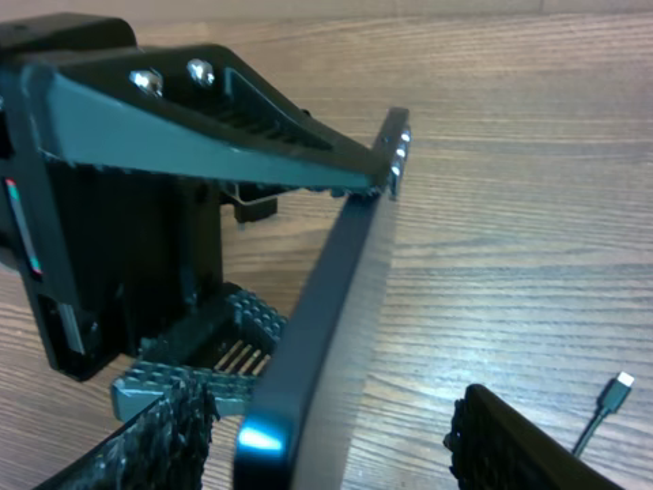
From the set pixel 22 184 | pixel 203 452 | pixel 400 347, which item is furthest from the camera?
pixel 400 347

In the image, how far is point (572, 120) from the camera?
37.5cm

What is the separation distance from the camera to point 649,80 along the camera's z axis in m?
0.373

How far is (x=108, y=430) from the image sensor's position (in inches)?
14.01

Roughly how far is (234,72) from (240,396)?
0.101 m

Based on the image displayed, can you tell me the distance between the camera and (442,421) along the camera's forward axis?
0.991 ft

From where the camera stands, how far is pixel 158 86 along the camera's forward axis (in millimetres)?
113

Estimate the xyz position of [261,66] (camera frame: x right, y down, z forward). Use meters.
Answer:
(-0.071, -0.199, 0.491)

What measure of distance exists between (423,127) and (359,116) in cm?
6.4

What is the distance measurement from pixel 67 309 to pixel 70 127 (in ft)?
0.227

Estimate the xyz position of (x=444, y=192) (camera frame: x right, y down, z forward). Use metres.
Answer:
(0.101, -0.045, 0.374)

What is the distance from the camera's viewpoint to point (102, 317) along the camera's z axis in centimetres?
15.5

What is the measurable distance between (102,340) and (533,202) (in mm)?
322

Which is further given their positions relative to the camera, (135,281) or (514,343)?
(514,343)

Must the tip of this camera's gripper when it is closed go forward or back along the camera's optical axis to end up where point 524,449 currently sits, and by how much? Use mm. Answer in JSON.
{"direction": "back", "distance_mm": 31}

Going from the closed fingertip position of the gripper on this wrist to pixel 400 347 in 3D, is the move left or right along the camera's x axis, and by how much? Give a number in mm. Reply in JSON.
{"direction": "right", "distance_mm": 53}

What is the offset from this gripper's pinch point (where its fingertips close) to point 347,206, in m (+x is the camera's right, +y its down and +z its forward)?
(0.002, -0.043, 0.007)

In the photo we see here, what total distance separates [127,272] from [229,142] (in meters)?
0.071

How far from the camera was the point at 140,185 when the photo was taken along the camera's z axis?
0.142 metres

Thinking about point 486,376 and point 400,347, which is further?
point 400,347

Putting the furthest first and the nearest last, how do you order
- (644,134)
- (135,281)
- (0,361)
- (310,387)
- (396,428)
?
1. (0,361)
2. (644,134)
3. (396,428)
4. (135,281)
5. (310,387)

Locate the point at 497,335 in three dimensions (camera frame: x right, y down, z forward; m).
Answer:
(0.124, 0.066, 0.316)

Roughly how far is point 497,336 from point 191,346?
0.232 meters

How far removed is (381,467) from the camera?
29.9 cm

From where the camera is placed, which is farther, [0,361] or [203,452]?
[0,361]

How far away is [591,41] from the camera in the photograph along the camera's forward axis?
0.404 metres

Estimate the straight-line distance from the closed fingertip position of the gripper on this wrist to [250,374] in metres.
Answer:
0.073
